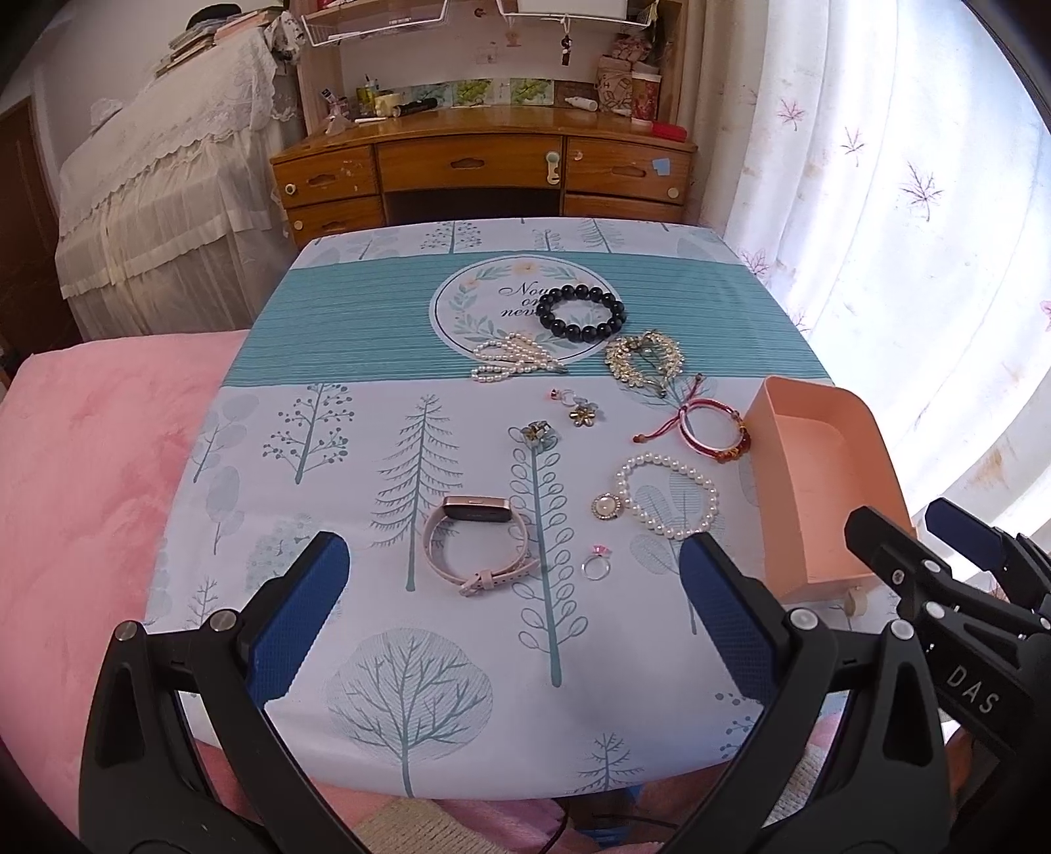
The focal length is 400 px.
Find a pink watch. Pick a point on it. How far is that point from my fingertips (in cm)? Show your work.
Where the fingertips would meet: pixel (514, 517), depth ≈ 13.1 cm
Pink watch: pixel (468, 508), depth ≈ 25.5 cm
Ahead = object depth − fingertip depth = 25.5 − 13.1 = 12.4 cm
Right of the fingertips ≈ -3.0 cm
Down from the fingertips ≈ 2.7 cm
Straight-line distance = √(ahead² + right² + down²) = √(12.4² + (-3.0)² + 2.7²) = 13.0 cm
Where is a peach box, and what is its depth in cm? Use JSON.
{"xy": [819, 452], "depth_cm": 29.1}
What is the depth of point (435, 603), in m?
0.231
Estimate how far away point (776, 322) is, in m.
0.417
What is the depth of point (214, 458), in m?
0.296
